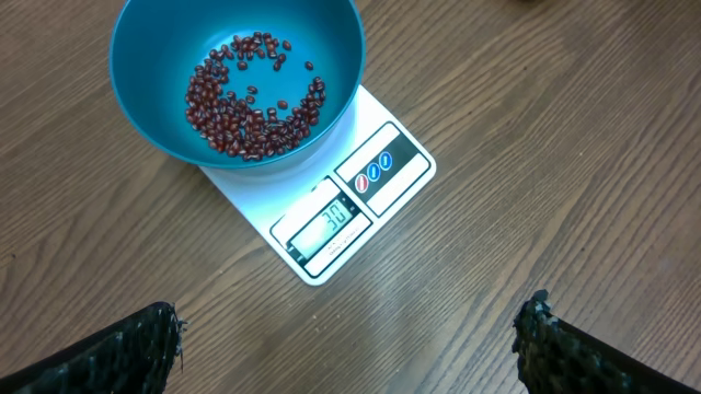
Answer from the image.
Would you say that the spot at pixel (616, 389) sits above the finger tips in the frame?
no
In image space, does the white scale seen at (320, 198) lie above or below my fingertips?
above
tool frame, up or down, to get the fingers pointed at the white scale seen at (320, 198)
down
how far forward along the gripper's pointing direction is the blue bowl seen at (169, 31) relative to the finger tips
about 22.5 centimetres
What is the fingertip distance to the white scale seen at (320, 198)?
about 20.6 centimetres
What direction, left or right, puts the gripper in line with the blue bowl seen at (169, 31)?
left
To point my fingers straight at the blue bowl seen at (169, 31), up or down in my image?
up
